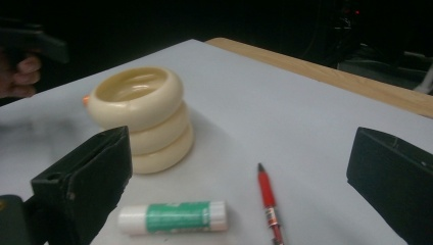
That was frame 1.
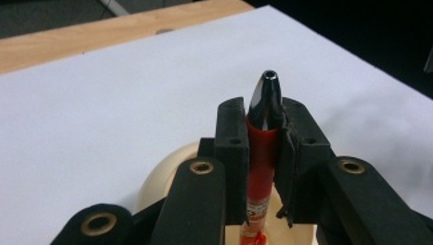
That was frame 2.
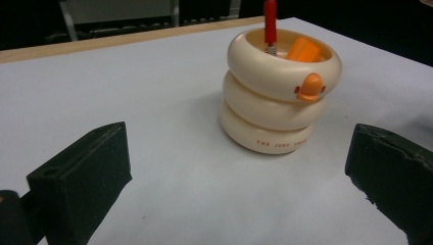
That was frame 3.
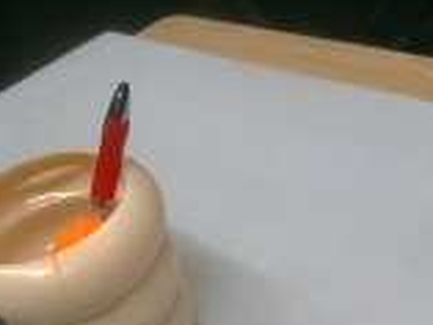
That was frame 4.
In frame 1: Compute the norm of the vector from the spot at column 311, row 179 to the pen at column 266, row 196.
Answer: 5.6cm
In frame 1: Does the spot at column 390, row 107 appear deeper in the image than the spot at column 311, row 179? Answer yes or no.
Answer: yes
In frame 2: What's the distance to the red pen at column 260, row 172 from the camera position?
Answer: 9.7cm
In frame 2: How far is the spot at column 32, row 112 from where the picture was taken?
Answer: 28.6cm
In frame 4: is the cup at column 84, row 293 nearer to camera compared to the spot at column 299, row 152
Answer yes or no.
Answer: yes
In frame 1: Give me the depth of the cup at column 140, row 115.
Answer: 20.8cm
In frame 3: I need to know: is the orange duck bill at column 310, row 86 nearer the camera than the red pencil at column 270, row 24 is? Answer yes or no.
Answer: yes
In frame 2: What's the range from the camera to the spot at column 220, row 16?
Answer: 55.5cm
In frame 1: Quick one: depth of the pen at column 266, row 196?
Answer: 21.4cm
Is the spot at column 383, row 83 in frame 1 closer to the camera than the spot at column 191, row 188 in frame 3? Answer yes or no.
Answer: no
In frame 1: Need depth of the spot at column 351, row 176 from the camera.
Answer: 8.5cm
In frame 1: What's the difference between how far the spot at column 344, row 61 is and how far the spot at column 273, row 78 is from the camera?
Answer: 133.4cm
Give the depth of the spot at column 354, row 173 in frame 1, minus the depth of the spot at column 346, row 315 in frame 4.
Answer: -22.3cm
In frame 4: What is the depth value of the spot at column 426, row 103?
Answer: 44.7cm
